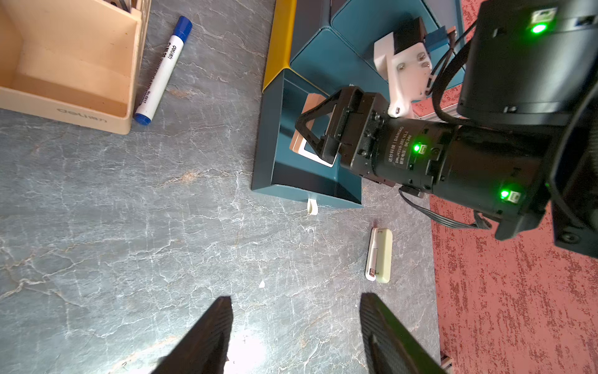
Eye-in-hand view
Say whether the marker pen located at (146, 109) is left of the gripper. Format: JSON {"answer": true}
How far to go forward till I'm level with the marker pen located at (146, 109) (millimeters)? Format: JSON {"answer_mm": 177}
